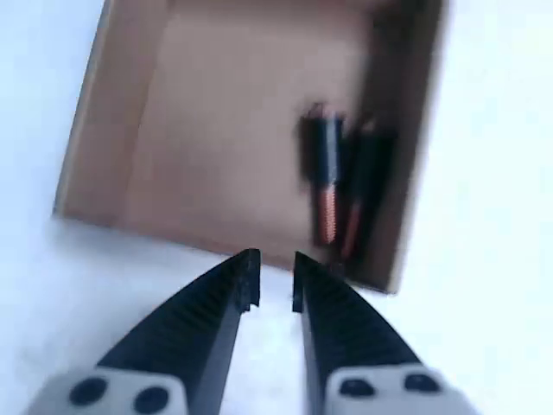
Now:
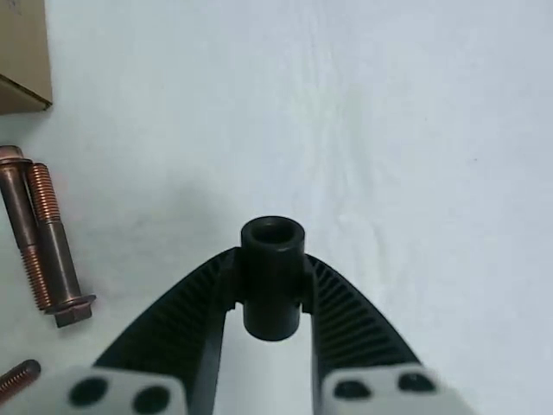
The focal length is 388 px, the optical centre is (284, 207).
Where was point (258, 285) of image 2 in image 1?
out of view
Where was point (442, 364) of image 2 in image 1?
out of view
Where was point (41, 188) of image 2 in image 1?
hidden
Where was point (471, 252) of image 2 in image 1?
out of view
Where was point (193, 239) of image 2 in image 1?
out of view
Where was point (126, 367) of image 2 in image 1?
on the gripper
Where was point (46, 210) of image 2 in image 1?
hidden
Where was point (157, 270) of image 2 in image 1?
out of view
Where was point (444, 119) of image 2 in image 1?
out of view
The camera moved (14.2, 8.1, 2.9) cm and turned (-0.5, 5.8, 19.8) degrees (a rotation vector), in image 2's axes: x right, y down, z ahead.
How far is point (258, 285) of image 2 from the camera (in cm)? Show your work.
In image 1: out of view, so can't triangulate
Estimated depth ≈ 12.4 cm
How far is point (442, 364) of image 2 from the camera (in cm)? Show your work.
In image 1: out of view, so can't triangulate
Estimated depth ≈ 17.5 cm
